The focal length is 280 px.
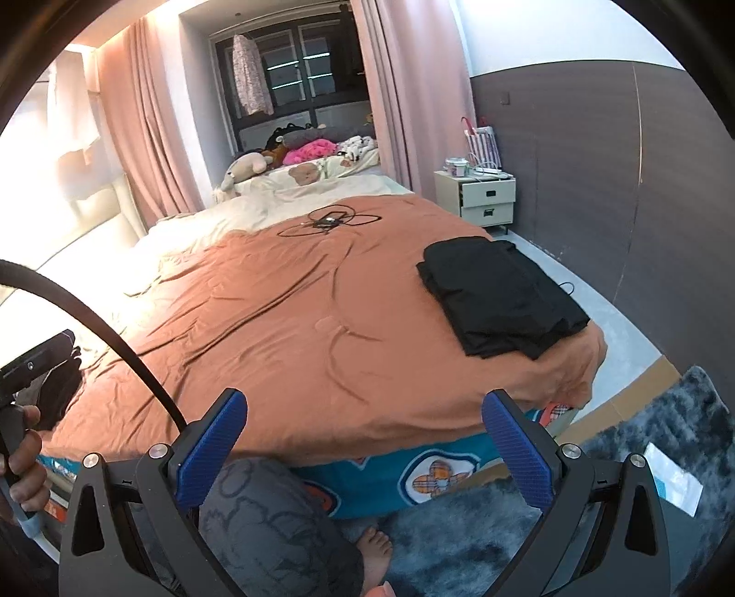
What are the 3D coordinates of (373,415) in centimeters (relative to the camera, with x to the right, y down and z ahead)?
(1.3, 13.2, 35.3)

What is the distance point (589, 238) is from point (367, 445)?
1452 millimetres

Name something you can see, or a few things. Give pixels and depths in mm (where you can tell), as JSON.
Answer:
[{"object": "shaggy blue-grey rug", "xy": [617, 434]}, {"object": "bed", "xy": [276, 331], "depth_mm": 505}, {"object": "black pants", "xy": [496, 294], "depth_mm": 421}]

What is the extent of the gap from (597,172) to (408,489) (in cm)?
145.6

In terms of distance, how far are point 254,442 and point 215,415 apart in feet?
0.987

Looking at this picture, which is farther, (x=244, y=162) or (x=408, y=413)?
(x=244, y=162)

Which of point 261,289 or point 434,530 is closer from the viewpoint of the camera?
point 434,530

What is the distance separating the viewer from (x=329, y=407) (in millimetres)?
368

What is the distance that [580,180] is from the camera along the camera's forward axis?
40.61 inches

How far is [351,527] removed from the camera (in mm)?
476

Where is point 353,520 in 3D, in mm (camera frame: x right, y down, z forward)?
(-20, 428, 486)

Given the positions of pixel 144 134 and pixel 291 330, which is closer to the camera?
pixel 291 330

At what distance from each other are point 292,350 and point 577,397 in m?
0.493

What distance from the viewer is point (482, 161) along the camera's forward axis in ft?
5.150

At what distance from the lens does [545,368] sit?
0.358 meters

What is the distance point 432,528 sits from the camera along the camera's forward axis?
1.546ft

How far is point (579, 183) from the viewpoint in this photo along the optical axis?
1.045 metres

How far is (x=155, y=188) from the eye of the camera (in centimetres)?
127.5
